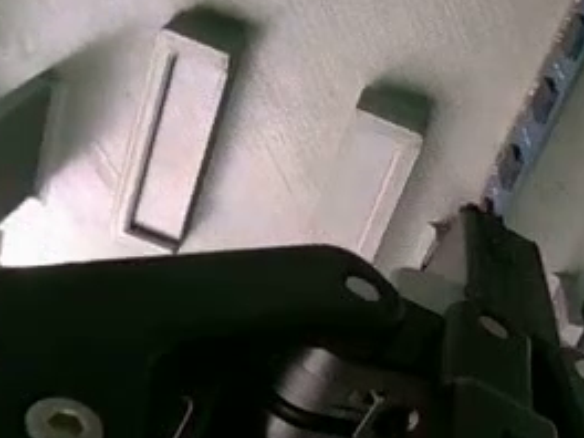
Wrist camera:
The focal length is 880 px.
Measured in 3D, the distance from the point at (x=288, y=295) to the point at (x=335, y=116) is 117 millimeters.
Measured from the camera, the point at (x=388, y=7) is 208 millimeters away.
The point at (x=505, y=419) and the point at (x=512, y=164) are 118 millimeters apart.
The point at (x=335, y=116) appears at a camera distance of 221 millimeters.
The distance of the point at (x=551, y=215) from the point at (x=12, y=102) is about 132 millimeters.
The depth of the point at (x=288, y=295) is 109 millimeters.
